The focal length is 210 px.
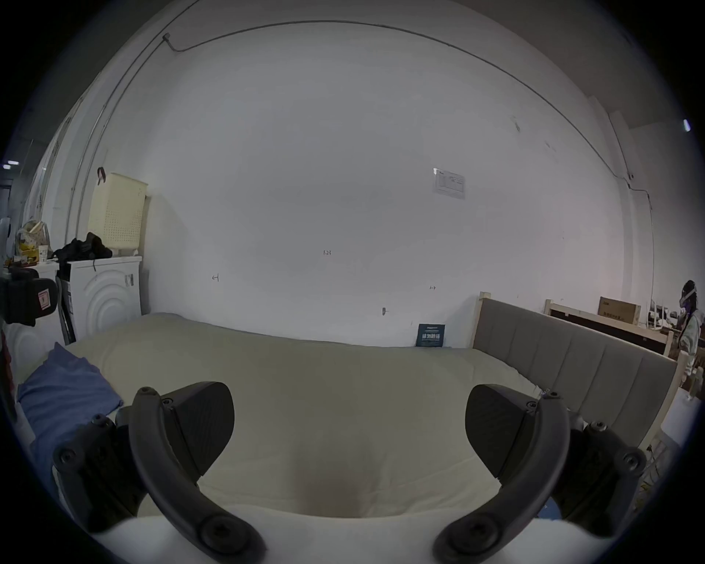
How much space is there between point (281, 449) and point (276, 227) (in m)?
1.004

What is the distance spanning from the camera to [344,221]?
107.9 cm

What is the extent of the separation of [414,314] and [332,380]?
64.3 cm

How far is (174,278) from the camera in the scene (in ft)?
3.413

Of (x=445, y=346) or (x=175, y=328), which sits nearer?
(x=175, y=328)

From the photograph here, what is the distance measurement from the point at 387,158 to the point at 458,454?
4.386ft

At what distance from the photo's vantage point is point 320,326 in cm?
112.1

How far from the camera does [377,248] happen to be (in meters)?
1.104

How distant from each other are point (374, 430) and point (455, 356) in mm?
716

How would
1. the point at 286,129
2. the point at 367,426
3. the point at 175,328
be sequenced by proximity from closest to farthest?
the point at 367,426 → the point at 175,328 → the point at 286,129

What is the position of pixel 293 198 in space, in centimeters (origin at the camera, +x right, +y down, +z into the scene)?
(-31.8, -45.4, 105.0)

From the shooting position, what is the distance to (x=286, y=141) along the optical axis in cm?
101.1

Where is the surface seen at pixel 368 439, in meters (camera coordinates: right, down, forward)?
(0.041, 0.392, 0.427)

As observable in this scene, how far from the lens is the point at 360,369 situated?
0.813 meters

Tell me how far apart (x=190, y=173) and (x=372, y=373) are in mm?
1595

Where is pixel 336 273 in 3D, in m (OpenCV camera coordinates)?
(-0.083, -0.050, 1.102)

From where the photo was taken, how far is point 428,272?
1135mm

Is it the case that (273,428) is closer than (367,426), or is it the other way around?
(273,428)

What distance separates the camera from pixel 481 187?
1105 millimetres

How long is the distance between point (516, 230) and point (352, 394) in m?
1.463

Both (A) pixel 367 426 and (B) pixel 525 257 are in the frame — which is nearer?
(A) pixel 367 426

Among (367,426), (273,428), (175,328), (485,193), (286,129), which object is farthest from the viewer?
(485,193)

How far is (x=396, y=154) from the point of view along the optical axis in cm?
105.6
